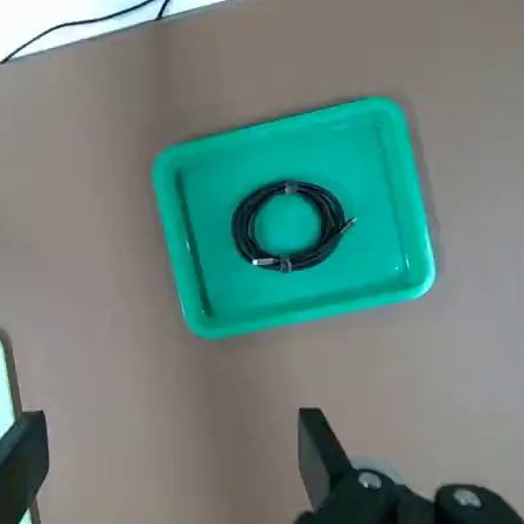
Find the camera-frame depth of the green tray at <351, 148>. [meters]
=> 0.610 m
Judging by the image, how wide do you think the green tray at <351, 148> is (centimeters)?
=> 33.6 cm
